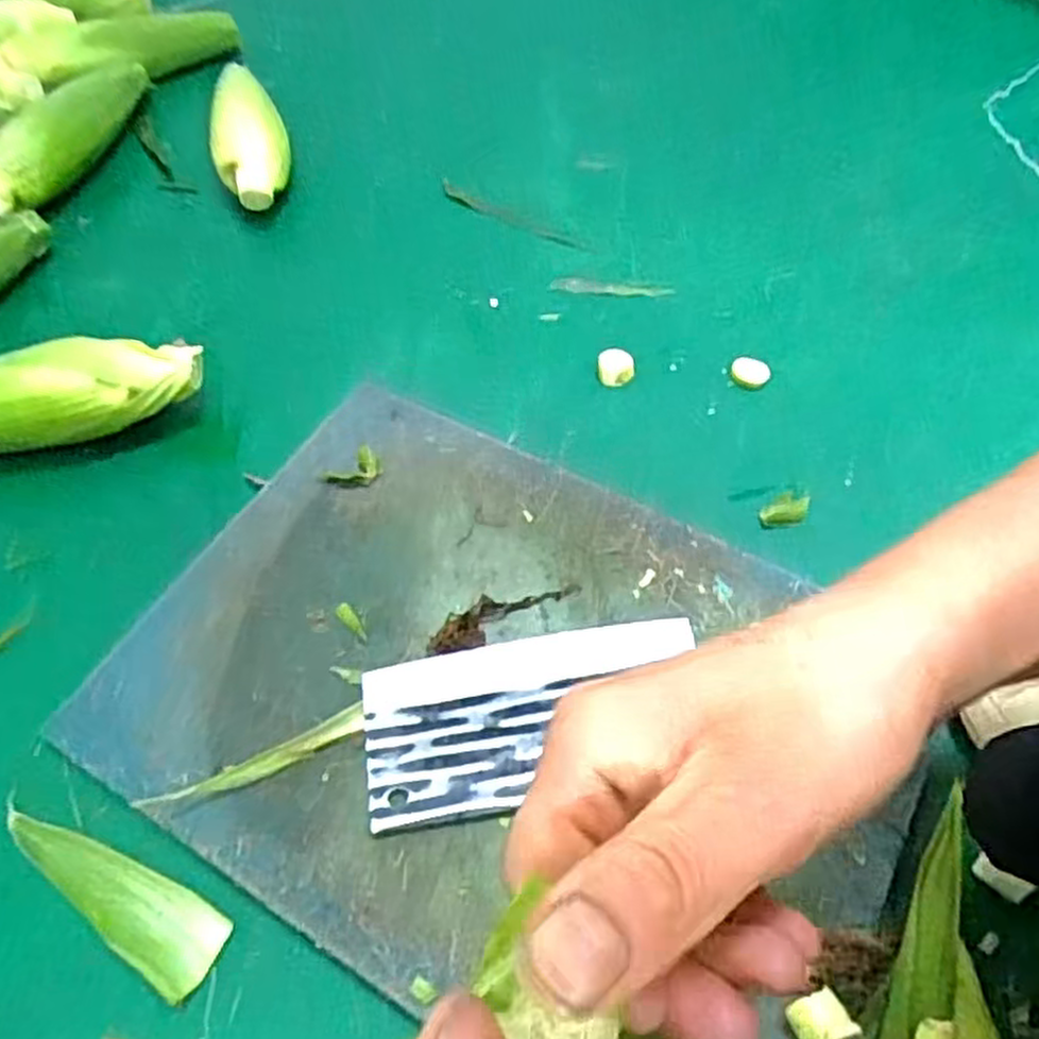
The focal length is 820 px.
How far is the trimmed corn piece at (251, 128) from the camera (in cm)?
75.0
